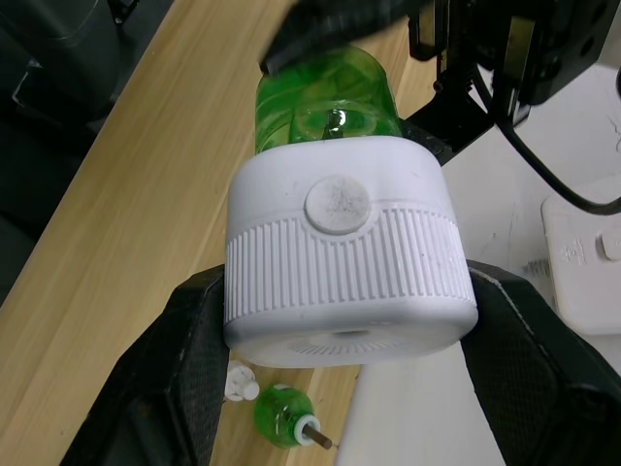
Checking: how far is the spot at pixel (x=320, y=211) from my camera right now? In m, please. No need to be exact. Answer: Close to 0.08m.
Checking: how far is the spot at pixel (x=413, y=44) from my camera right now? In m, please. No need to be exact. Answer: Close to 0.17m.
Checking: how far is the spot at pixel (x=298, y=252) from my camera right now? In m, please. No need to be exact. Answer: Close to 0.07m.
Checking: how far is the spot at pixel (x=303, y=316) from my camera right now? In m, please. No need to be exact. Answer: Close to 0.07m.
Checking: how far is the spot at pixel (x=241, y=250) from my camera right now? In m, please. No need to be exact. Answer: Close to 0.08m.
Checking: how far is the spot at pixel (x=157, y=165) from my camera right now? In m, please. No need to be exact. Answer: Close to 0.27m.
